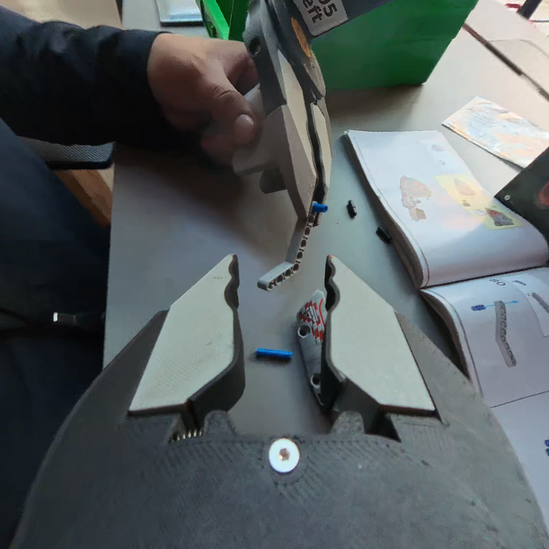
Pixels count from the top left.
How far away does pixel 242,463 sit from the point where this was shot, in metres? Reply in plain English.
Looking through the camera, pixel 242,463 is about 0.048 m away.
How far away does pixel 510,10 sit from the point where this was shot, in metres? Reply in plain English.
Looking through the camera, pixel 510,10 is about 0.534 m away.
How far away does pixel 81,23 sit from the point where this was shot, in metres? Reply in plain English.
Looking through the camera, pixel 81,23 is about 1.987 m away.
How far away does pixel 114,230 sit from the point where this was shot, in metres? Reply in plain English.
Looking through the camera, pixel 114,230 is about 0.212 m away.
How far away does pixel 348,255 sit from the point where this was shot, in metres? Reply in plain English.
Looking through the camera, pixel 348,255 is about 0.215 m away.
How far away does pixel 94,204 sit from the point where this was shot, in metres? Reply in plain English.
Looking through the camera, pixel 94,204 is about 0.932 m away.
